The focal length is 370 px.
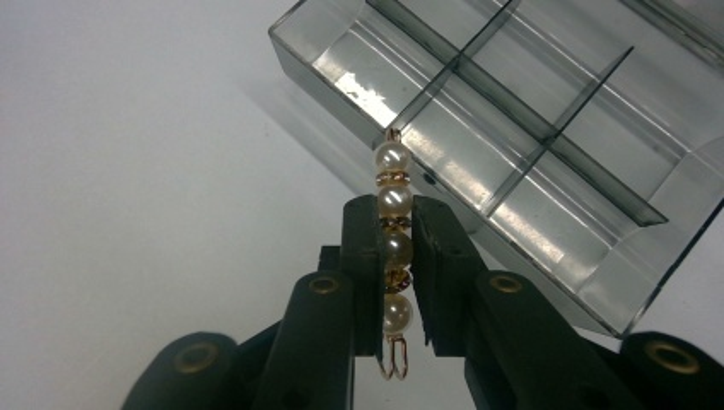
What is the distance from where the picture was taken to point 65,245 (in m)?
0.181

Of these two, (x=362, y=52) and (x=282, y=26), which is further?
(x=362, y=52)

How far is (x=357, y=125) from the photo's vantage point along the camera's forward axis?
171mm

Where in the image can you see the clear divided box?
(547, 146)

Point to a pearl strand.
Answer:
[393,248]

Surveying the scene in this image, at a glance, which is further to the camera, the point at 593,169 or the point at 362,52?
the point at 362,52

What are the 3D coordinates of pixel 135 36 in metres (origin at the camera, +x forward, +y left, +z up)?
(0.204, 0.125, 0.093)

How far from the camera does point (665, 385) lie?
0.049 metres

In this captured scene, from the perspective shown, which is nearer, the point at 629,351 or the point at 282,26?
the point at 629,351

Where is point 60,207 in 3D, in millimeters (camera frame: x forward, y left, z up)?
(185, 151, -2)

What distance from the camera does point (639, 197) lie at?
0.545 ft

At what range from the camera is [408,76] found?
19.8cm

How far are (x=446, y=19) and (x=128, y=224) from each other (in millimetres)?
199

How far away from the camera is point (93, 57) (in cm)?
20.1

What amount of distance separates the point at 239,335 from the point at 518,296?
0.144 metres

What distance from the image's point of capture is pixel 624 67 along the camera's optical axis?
0.189 meters

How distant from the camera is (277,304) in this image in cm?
17.6

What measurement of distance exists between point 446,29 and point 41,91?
22.1 cm

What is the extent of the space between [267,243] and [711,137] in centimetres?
22.4
